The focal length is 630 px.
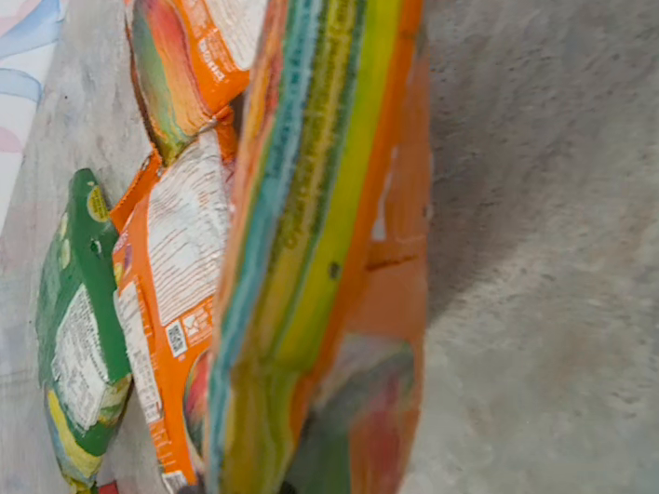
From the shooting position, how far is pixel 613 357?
0.524 ft

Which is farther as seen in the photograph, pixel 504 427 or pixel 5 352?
pixel 5 352

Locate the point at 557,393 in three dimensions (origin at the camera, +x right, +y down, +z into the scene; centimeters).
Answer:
(5.4, 3.3, 17.1)

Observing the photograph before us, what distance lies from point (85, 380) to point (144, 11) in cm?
19.5

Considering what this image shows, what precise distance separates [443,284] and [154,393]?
15.4 centimetres

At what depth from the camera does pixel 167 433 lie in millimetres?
277

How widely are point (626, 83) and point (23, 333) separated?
544 mm

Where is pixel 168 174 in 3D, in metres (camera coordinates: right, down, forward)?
(-0.076, -0.031, 0.278)

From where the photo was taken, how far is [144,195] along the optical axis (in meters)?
0.303

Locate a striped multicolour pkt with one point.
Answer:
[334,109]

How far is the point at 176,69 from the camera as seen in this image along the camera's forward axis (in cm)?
23.1

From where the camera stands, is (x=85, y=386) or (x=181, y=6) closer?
(x=181, y=6)

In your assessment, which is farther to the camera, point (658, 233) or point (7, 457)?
point (7, 457)

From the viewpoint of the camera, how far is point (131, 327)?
298 mm

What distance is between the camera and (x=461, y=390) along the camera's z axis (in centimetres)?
19.3

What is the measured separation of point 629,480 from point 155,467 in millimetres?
267

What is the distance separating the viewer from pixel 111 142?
1.210 feet

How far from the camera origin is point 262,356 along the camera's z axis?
78 millimetres
